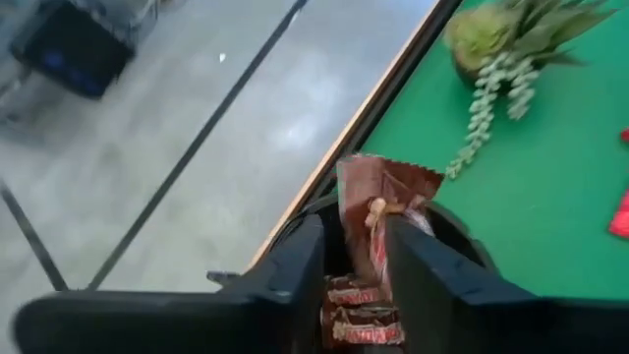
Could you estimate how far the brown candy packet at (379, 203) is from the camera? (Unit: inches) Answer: 5
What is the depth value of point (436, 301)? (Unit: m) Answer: 0.07
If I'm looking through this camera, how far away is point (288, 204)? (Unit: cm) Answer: 140
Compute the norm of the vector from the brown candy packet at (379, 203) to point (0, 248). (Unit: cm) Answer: 292
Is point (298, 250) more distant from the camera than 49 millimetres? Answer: Yep
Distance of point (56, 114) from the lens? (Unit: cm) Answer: 246
